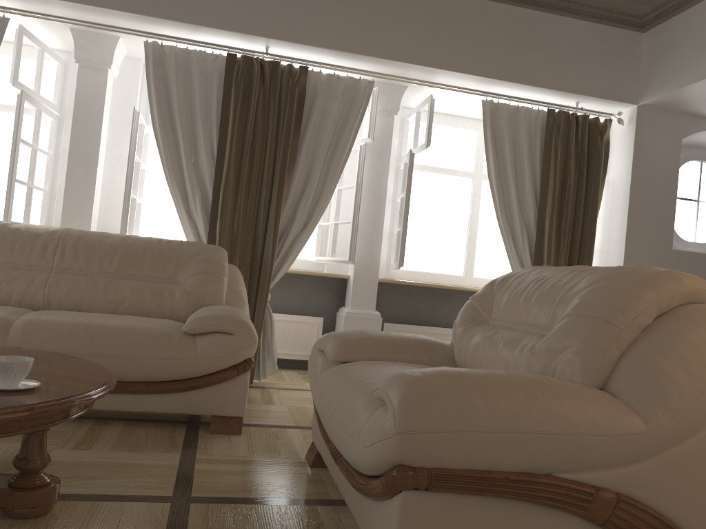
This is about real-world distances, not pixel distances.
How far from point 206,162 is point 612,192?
3.12 meters

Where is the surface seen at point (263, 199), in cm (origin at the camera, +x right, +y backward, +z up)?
(-61, -414, 44)

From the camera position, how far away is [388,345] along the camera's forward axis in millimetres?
2381

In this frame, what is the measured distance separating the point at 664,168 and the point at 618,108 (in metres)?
0.58

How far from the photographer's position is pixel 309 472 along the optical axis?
238 cm

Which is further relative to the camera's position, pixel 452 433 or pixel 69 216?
pixel 69 216

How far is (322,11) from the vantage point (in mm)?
4117

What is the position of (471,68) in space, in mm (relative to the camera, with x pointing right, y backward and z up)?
(840, -4346, 1394)

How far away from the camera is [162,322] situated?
9.49ft

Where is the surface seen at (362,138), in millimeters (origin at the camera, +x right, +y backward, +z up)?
(70, -4629, 953)

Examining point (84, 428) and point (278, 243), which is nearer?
point (84, 428)

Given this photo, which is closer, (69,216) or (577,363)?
(577,363)

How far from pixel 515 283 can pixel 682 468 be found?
91 centimetres

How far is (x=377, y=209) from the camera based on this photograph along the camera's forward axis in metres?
4.75

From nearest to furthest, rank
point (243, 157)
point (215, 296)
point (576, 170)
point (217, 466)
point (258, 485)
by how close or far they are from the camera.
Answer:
point (258, 485) → point (217, 466) → point (215, 296) → point (243, 157) → point (576, 170)

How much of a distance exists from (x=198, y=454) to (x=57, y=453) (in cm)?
52

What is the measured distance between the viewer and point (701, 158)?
16.5 ft

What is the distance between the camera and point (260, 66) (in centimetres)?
414

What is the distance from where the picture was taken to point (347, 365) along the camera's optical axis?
220 centimetres

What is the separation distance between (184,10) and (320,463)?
118 inches

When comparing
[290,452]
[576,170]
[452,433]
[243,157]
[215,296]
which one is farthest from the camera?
[576,170]

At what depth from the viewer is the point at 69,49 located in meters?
4.68

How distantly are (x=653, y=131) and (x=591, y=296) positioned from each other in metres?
3.48
